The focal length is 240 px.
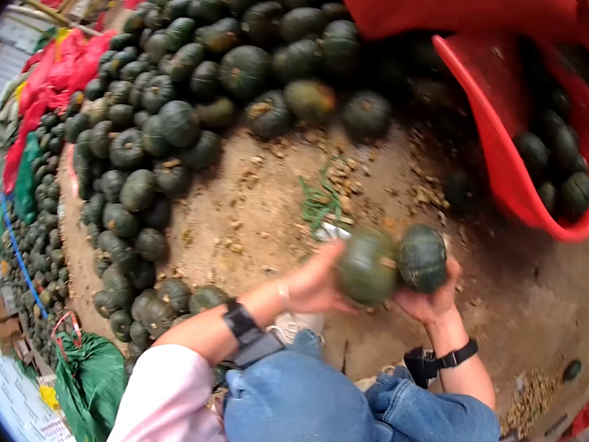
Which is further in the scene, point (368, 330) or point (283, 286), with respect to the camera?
point (368, 330)

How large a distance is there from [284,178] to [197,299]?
1.181ft

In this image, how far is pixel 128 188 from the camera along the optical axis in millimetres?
477

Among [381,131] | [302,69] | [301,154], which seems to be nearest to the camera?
[302,69]

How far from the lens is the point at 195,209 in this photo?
0.59 metres

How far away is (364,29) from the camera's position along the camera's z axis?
30.2cm

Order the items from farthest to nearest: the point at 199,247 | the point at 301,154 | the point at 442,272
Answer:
the point at 199,247 → the point at 301,154 → the point at 442,272

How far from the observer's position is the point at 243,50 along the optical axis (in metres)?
0.41

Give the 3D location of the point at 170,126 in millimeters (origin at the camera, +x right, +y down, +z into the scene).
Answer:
(-263, -196, 425)

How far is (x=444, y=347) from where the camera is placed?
0.26 metres

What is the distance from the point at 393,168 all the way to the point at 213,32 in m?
0.52

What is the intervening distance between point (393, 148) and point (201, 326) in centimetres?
49.4

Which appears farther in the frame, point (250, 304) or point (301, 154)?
point (301, 154)

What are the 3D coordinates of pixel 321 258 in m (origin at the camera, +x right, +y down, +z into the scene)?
(0.035, 0.049, 0.307)

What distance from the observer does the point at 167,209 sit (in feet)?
1.93

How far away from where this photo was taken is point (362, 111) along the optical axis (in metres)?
0.43

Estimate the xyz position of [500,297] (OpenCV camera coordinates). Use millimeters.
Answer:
(515, 199, 412)

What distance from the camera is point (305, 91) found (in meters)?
0.41

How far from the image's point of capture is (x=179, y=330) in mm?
269

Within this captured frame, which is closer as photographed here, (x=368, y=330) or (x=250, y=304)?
(x=250, y=304)

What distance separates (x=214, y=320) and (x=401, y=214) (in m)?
0.42

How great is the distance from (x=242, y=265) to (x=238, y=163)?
24.9 cm

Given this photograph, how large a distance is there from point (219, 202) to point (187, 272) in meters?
0.21
